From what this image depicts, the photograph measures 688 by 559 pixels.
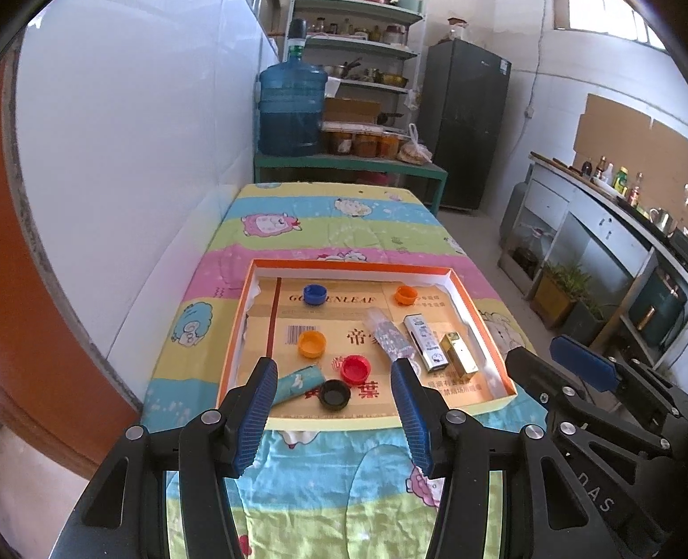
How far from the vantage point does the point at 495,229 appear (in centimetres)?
207.1

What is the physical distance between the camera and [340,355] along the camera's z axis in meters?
0.29

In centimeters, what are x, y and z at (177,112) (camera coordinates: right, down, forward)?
(-22.3, -23.3, 27.0)

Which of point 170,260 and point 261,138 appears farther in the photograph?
point 261,138

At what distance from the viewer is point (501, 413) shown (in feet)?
0.82

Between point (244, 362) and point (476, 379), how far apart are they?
269 millimetres

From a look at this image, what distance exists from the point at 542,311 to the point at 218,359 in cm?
150.9

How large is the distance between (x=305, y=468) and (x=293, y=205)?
547 millimetres

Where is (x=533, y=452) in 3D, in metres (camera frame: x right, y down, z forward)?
(0.055, 0.048, 0.052)

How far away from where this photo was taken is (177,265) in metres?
0.33

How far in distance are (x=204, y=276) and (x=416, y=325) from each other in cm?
31.2

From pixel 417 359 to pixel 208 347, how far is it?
24.2cm

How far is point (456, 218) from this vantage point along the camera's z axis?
2098mm

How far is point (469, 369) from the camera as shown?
27.6cm

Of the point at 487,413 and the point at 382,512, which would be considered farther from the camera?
the point at 487,413

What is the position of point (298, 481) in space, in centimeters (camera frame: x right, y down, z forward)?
(-3.7, 17.0, 18.3)

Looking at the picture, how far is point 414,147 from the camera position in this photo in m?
1.07

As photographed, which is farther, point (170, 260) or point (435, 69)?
point (435, 69)

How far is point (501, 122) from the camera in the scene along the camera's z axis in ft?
5.65

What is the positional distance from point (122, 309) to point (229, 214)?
1.328 feet

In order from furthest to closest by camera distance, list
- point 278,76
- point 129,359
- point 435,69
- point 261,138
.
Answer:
point 435,69 → point 261,138 → point 278,76 → point 129,359

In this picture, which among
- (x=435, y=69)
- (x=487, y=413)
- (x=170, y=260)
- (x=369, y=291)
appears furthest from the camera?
(x=435, y=69)

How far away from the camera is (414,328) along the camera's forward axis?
1.055 feet
